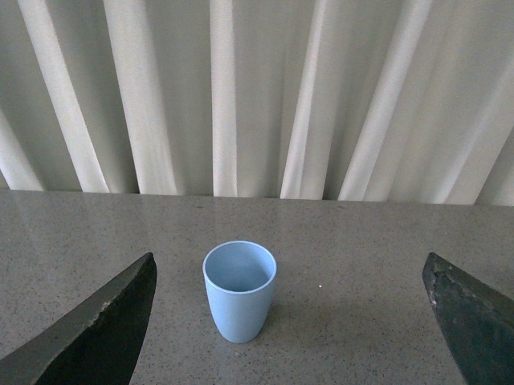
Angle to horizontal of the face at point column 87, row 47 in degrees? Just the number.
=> 89
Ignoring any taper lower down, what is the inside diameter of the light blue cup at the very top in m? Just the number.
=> 0.075
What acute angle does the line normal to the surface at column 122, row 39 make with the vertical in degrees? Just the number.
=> 86
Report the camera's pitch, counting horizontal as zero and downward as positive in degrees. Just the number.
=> 31
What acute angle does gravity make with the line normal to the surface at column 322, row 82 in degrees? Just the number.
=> 84
